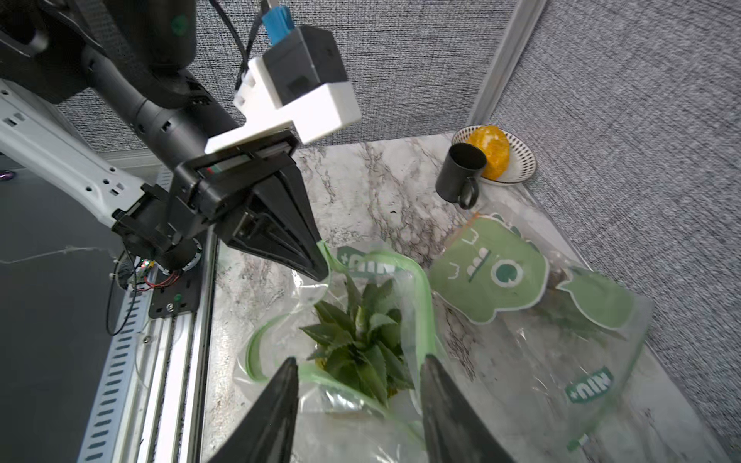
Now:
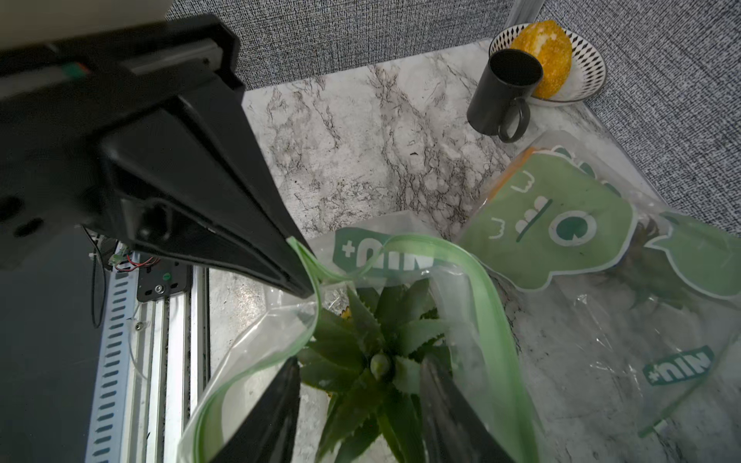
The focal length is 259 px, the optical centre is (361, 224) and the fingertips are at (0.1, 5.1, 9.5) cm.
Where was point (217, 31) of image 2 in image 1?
[290, 139]
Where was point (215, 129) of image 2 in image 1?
[289, 184]
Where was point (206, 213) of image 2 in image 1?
[284, 223]
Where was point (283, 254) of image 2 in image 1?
[315, 250]
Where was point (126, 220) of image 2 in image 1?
[239, 224]
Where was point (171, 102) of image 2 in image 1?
[277, 172]
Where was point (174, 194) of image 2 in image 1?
[274, 211]
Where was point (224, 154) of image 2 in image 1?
[294, 198]
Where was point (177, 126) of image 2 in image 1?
[279, 183]
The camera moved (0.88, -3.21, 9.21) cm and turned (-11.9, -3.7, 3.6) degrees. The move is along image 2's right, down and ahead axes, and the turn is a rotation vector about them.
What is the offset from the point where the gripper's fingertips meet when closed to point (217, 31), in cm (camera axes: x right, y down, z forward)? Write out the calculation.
Match in image 1: (290, 139)
Lens distortion: small
With the camera's turn undone = (290, 139) rotated by (11.9, 3.7, -3.6) degrees = (295, 81)
Parallax in x = 295 - 217 = 78 px
Pixels from centre = 295 - 361 = -66 px
Depth = (focal length * move right - pixels from centre * move ahead) / parallax = (259 * 0.88 - (-66) * 9.21) / 78 = (227.92 - (-607.86)) / 78 = 835.78 / 78 = 10.7 cm
Right of the camera ~ -6.0 cm
Down from the camera ~ -7.4 cm
From the fingertips = (right, down, depth) - fingertips = (-6.0, -7.4, 10.7) - (0.1, 5.1, 9.5) = (-6.1, -12.5, 1.2) cm
Between the fingers? no
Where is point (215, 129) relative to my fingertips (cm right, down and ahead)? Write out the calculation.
Match in image 1: (289, 184)
Lens distortion: small
With the camera's turn undone = (289, 184) rotated by (11.9, 3.7, -3.6) degrees = (299, 132)
Parallax in x = 299 - 215 = 84 px
Pixels from centre = 299 - 361 = -62 px
Depth = (focal length * move right - pixels from centre * move ahead) / parallax = (259 * 0.88 - (-62) * 9.21) / 84 = (227.92 - (-571.02)) / 84 = 798.94 / 84 = 9.5 cm
Right of the camera ~ -5.4 cm
Down from the camera ~ -3.2 cm
From the fingertips = (right, down, depth) - fingertips = (-5.4, -3.2, 9.5) - (0.1, 5.1, 9.5) = (-5.5, -8.3, 0.0) cm
Between the fingers? no
